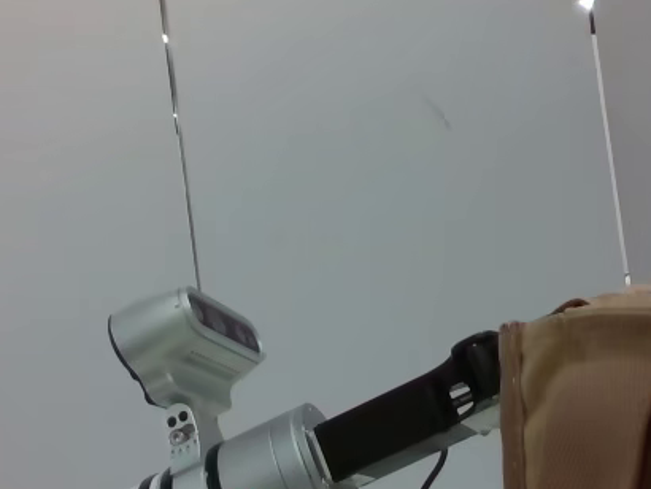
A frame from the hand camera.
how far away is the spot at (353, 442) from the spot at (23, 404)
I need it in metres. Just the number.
0.407

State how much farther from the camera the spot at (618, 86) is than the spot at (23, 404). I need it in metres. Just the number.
0.134

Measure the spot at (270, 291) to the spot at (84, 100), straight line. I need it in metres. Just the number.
0.209

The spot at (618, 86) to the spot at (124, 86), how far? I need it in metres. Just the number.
0.431

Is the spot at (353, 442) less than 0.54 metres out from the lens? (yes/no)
yes

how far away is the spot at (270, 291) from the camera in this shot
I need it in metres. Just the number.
0.789

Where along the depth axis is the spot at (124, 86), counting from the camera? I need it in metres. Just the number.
0.783

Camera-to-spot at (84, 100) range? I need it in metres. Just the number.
0.774

